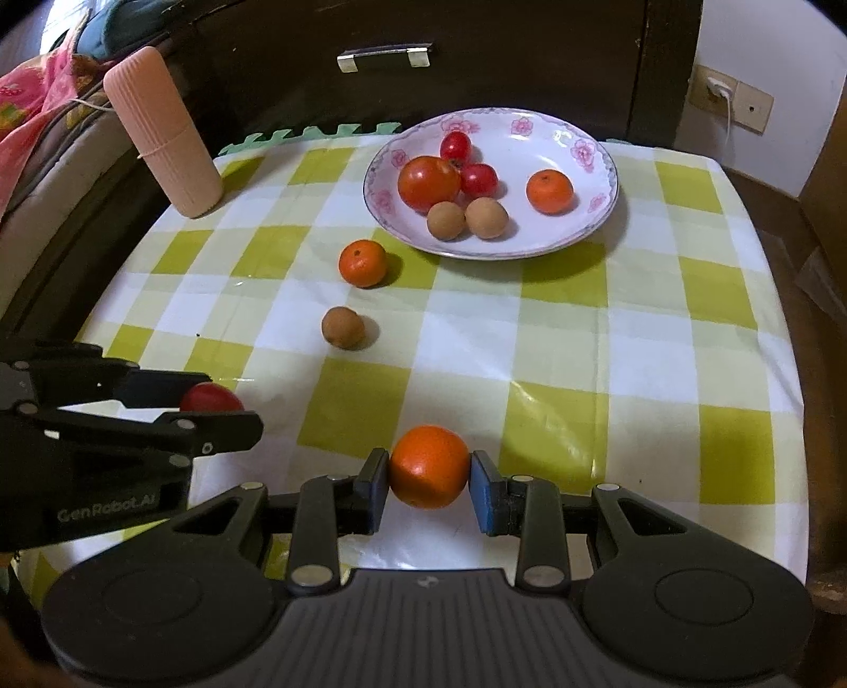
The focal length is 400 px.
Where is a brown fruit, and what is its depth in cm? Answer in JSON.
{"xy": [342, 327], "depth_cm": 22.7}
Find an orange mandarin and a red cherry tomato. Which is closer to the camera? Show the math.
Orange mandarin: pixel (430, 467), depth ≈ 13.2 cm
Red cherry tomato: pixel (209, 396), depth ≈ 16.7 cm
Comparison: 13.2 < 16.7
Closer to the camera: orange mandarin
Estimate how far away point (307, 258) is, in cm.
28.5
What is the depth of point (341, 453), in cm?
21.2
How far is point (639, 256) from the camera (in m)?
0.240
